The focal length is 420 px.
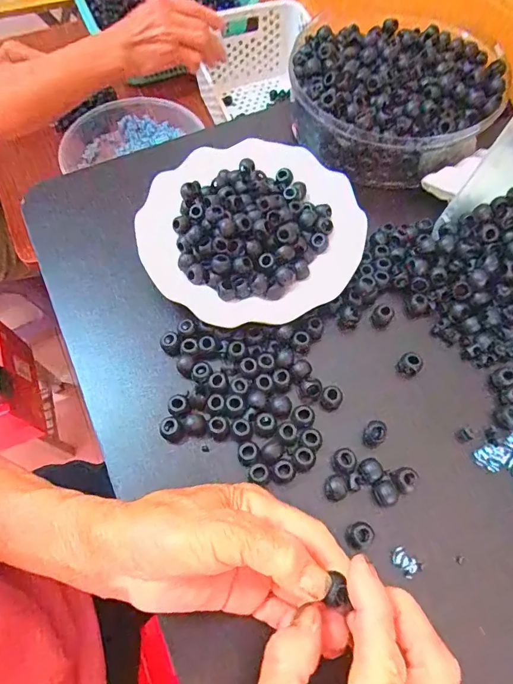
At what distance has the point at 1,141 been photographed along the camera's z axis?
0.516 meters

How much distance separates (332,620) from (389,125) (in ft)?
1.162

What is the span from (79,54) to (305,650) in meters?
0.638

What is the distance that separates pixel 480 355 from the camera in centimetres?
31.7

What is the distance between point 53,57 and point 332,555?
24.59 inches

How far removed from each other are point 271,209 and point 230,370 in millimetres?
132

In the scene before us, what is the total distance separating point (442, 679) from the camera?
17.5 cm

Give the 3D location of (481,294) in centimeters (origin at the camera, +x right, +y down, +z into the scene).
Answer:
(16.9, -3.5, 31.8)

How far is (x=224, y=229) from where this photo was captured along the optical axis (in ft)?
1.075

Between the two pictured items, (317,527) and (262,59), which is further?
(262,59)

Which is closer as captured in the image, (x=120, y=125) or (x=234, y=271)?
(x=234, y=271)

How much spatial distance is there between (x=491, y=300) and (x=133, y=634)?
18.59 inches

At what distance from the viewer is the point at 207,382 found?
30.4 centimetres

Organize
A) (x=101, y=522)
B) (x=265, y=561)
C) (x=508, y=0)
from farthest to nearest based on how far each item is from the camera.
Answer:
(x=508, y=0) → (x=101, y=522) → (x=265, y=561)

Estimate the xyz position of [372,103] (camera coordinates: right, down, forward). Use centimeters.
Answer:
(9.7, -20.0, 35.4)

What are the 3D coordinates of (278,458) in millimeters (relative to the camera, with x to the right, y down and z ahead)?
(14, 77, 280)

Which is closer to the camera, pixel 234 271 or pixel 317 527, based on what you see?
pixel 317 527

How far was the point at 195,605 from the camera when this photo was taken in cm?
22.8

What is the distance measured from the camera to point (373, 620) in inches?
7.13

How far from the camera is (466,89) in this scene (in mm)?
366

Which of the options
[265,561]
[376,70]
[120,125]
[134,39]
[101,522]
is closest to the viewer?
[265,561]

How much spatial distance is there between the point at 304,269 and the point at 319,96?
0.503ft

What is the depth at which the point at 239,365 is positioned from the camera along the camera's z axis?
0.312 meters
